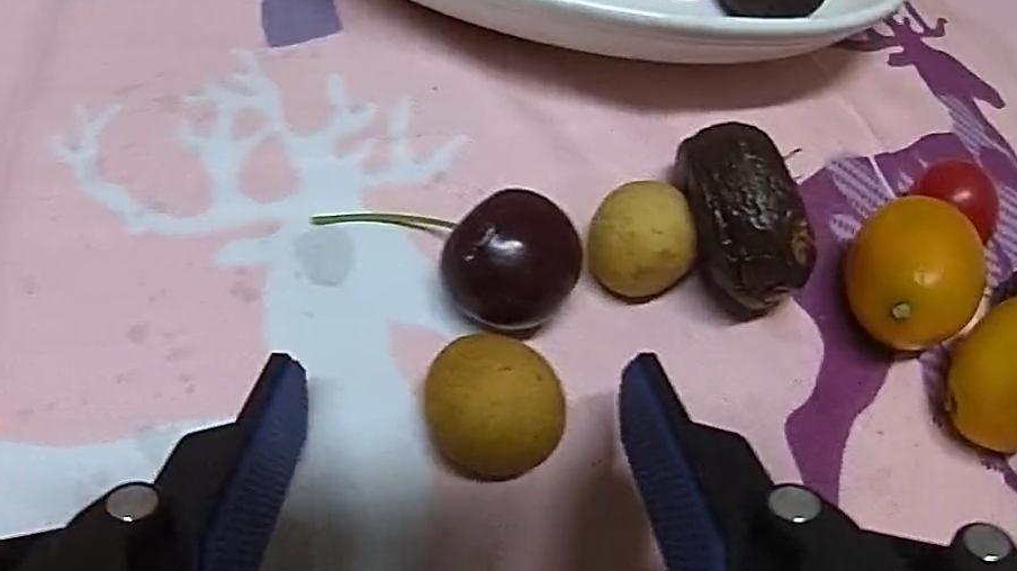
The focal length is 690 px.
1. Is the small yellow fruit at (492, 400) wider than 0.01 m across?
yes
2. Is the dark cherry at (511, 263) thinner than 0.056 m across?
yes
3. Down or up: in the picture, where is the dark cherry compared with the small yellow fruit at (492, 400)?
up
